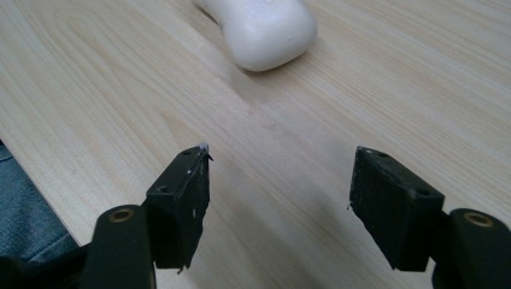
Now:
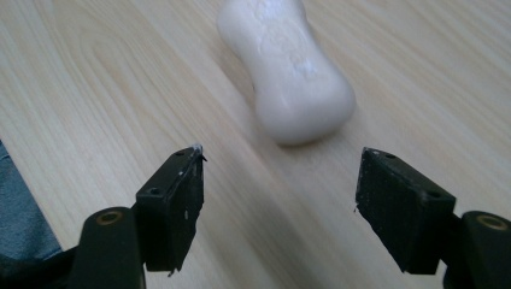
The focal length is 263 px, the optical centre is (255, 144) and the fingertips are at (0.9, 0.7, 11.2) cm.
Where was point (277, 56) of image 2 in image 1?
out of view
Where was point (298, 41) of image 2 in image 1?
out of view
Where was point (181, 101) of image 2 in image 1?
[156, 56]
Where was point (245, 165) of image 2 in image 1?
[221, 99]
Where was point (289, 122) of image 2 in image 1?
[257, 44]
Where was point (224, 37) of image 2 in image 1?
out of view
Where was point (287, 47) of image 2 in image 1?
out of view
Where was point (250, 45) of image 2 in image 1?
out of view
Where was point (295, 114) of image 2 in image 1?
[261, 36]
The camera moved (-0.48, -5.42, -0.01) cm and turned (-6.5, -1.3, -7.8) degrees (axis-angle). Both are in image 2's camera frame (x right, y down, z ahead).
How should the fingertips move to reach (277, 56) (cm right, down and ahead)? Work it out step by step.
In image 1: out of view, so can't triangulate
Depth by eye ≈ 12.8 cm
Right of the camera = (x - centre x) × depth / focal length = (277 - 255) × 12.8 / 263 = 1.1 cm
Down from the camera = (y - centre y) × depth / focal length = (56 - 144) × 12.8 / 263 = -4.3 cm
Offset = (right, down, depth) - fingertips = (1.1, -4.3, 12.8) - (0.9, 0.7, 11.2) = (0.2, -5.0, 1.6) cm
Between the fingers? no
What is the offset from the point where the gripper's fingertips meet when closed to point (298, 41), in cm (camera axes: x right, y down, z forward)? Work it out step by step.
In image 1: out of view, so can't triangulate
Depth by eye ≈ 12.9 cm
Right of the camera = (x - centre x) × depth / focal length = (298 - 255) × 12.9 / 263 = 2.1 cm
Down from the camera = (y - centre y) × depth / focal length = (41 - 144) × 12.9 / 263 = -5.1 cm
Offset = (right, down, depth) - fingertips = (2.1, -5.1, 12.9) - (0.9, 0.7, 11.2) = (1.2, -5.8, 1.7) cm
Between the fingers? no
